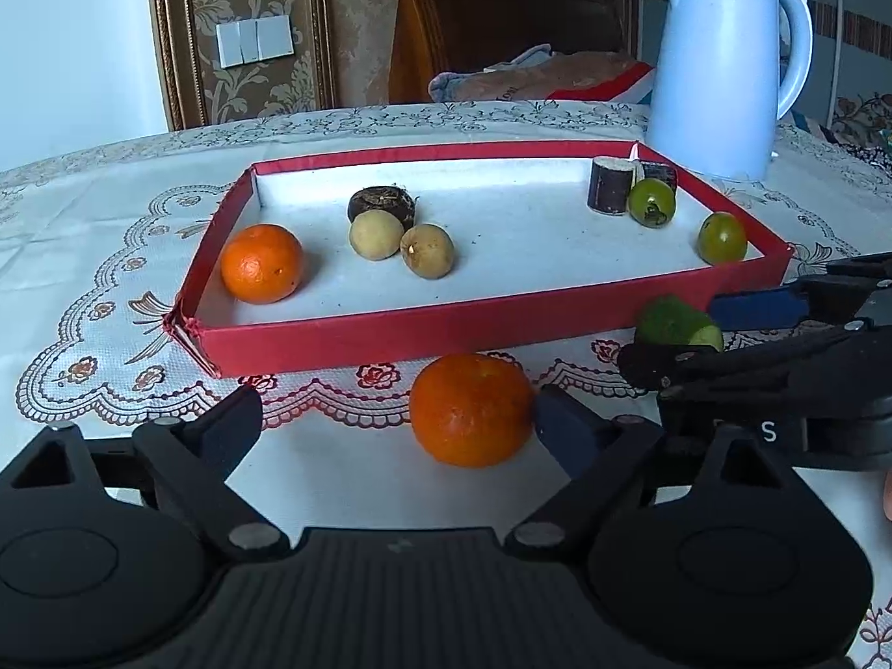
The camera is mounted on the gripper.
Prompt: What's farther from the viewpoint: the shallow red tray or the tangerine?
Response: Looks like the tangerine.

Prompt: With the gripper opened to 0.1 m, will the tangerine fit between the fingers? Yes or no?
Response: yes

Prompt: distance from camera to the white electric kettle?
Response: Depth: 0.355 m.

